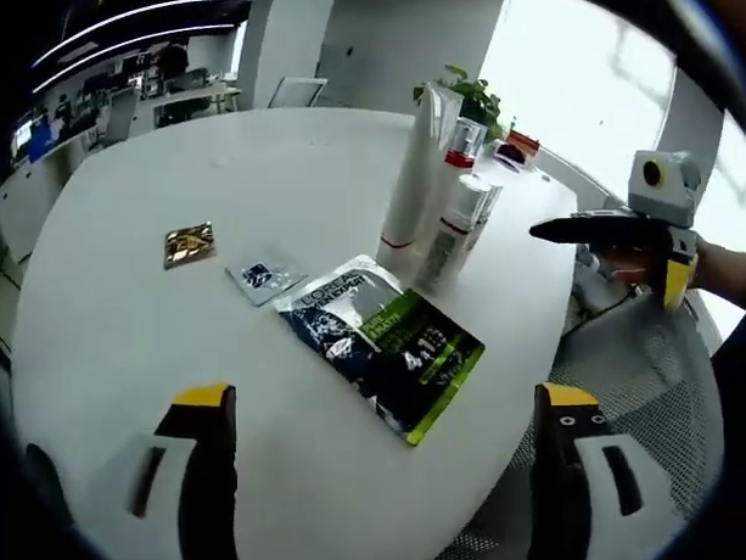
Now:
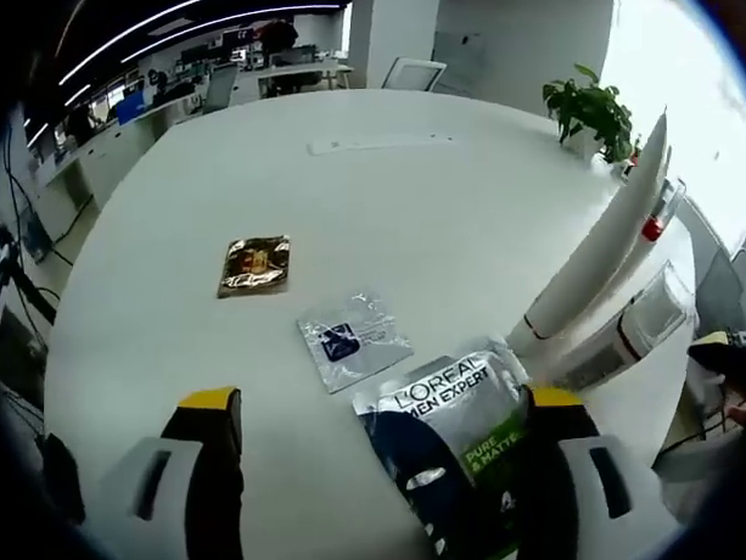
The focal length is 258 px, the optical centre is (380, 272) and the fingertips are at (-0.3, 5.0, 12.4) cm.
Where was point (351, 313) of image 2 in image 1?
[263, 257]
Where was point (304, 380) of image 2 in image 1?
[237, 304]
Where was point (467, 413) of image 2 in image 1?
[356, 302]
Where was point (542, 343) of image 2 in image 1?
[402, 253]
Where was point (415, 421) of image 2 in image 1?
[319, 311]
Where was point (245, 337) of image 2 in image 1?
[190, 287]
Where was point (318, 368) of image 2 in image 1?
[245, 293]
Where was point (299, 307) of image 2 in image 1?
[226, 262]
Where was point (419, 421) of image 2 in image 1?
[321, 311]
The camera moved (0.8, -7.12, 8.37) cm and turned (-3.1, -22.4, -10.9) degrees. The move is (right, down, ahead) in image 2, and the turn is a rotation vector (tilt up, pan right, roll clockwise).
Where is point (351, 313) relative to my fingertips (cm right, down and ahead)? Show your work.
Match in image 1: (263, 257)
Lens distortion: small
Corrected for the turn = (263, 257) rotated by (3.1, 22.4, 10.9) degrees = (376, 234)
Parallax in y = 234 - 313 = -79 px
Pixels from centre = 234 - 272 = -38 px
Depth = (focal length * move down - pixels from centre * move ahead) / parallax = (258 * (-7.12) - (-38) * 8.37) / (-79) = (-1836.96 - (-318.06)) / (-79) = -1518.9 / (-79) = 19.2 cm
Right of the camera = (x - centre x) * depth / focal length = (351 - 380) * 19.2 / 258 = -2.2 cm
Down from the camera = (y - centre y) * depth / focal length = (313 - 272) * 19.2 / 258 = 3.1 cm
From the fingertips = (right, down, depth) - fingertips = (-2.2, 3.1, 19.2) - (-0.3, 5.0, 12.4) = (-1.9, -1.9, 6.8) cm
Would the fingertips close on that exact spot? no
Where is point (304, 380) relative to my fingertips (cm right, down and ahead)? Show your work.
Match in image 1: (237, 304)
Lens distortion: too large to triangulate
Depth ~ 15.1 cm
Right of the camera ~ -4.9 cm
Down from the camera ~ 6.9 cm
From the fingertips = (right, down, depth) - fingertips = (-4.9, 6.9, 15.1) - (-0.3, 5.0, 12.4) = (-4.6, 1.9, 2.7) cm
Would the fingertips close on that exact spot? no
